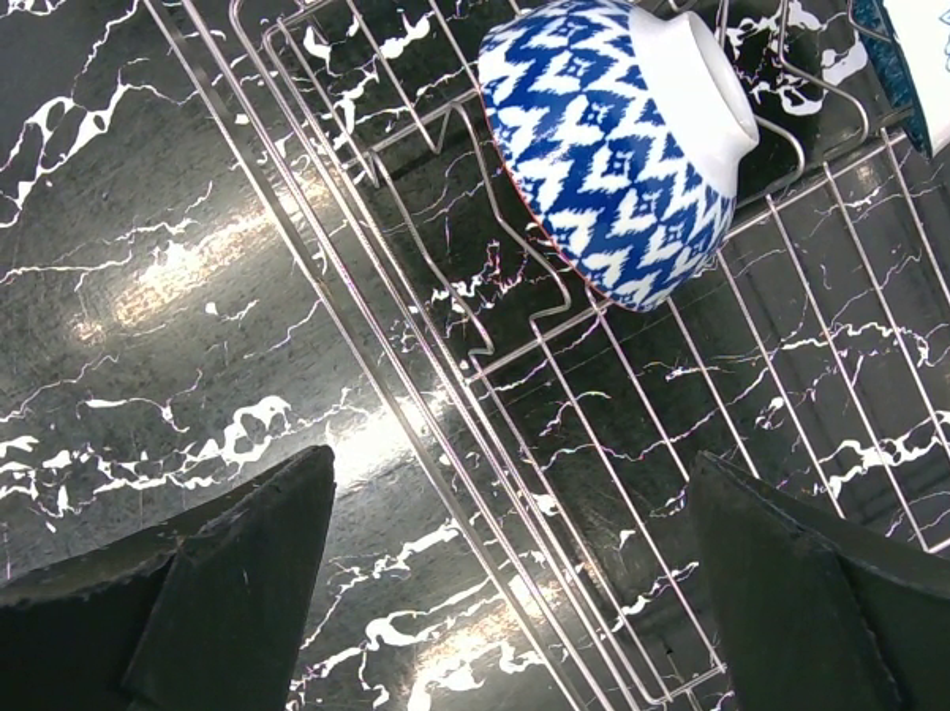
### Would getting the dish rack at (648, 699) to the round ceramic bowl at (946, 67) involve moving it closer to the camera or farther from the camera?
closer

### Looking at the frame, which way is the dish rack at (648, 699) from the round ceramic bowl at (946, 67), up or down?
down

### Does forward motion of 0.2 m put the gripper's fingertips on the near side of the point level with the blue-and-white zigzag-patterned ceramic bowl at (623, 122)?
no

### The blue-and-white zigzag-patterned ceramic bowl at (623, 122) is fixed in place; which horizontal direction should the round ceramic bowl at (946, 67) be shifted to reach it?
left

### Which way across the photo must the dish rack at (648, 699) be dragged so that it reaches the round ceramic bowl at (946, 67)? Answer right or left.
right

